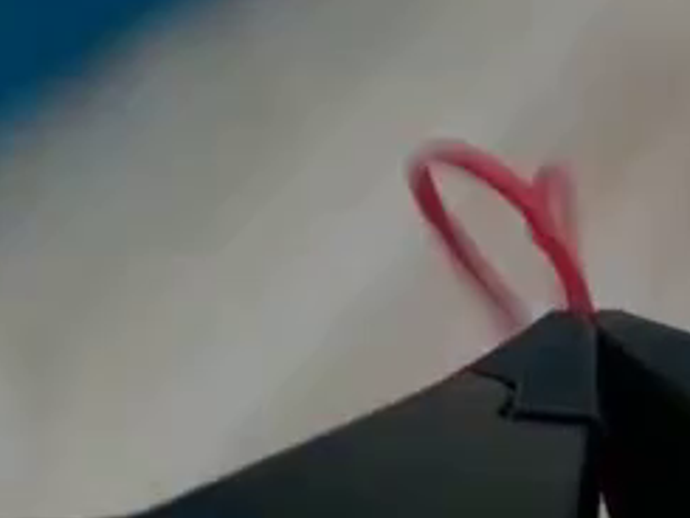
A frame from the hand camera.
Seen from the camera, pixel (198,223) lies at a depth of 27 cm.
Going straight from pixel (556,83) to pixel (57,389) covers 18 cm.
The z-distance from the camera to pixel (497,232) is 28 cm.
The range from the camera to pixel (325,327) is 25 cm.
